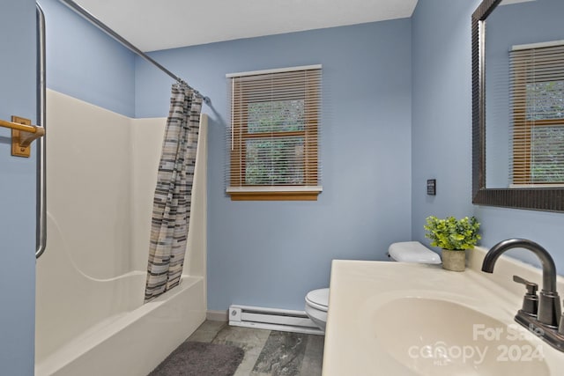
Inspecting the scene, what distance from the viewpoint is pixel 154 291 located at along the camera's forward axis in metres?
1.79

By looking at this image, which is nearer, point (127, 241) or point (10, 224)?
point (10, 224)

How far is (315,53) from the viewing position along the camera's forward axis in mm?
2178

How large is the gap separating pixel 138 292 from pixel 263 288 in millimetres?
1058

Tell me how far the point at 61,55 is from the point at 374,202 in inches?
98.6

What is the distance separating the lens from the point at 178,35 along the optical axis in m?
2.24

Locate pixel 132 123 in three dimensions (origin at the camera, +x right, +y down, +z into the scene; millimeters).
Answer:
(-1341, -578, 2400)

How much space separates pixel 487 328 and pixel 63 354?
1600mm

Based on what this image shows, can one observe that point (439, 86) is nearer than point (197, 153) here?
Yes

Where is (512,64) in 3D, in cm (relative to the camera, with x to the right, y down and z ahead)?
(70, -38, 81)

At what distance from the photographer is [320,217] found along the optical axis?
2.15 m

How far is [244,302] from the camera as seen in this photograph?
7.46ft

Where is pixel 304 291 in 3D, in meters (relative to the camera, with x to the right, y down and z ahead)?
(0.18, 0.84, 2.17)

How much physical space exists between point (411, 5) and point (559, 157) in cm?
175

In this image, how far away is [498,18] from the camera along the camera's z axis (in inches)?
35.9

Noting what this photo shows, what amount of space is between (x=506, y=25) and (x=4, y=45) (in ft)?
5.32

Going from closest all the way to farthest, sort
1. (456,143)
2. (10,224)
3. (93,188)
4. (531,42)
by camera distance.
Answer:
1. (531,42)
2. (10,224)
3. (456,143)
4. (93,188)

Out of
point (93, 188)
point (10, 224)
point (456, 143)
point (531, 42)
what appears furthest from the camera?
point (93, 188)

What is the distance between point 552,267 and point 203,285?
7.29ft

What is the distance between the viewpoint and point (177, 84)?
6.55 feet

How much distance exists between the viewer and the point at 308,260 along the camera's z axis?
2168mm

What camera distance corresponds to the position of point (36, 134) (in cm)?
90

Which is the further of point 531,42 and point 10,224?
point 10,224
